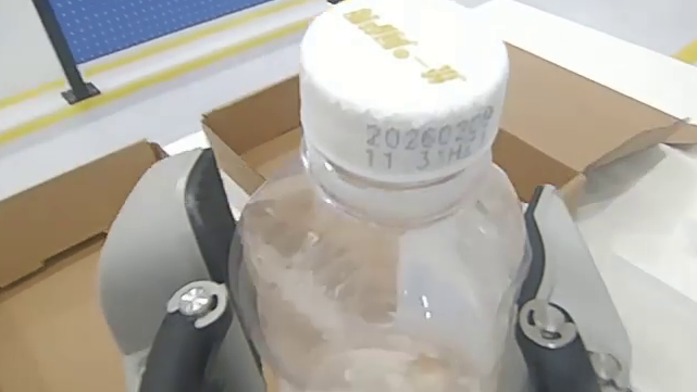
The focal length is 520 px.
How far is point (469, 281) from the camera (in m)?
0.10
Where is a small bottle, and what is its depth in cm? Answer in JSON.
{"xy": [378, 257], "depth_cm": 9.2}
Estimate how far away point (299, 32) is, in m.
2.66
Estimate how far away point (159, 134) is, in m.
2.01
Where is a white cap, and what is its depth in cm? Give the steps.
Pixel: (402, 78)
Opposite edges: (300, 87), (505, 87)
Size in pixels = 505 - 300 = 205 px
Real size ≈ 3.1 cm
Depth = focal length · real size / size in pixels = 520 · 3.1 / 205 = 7.9 cm
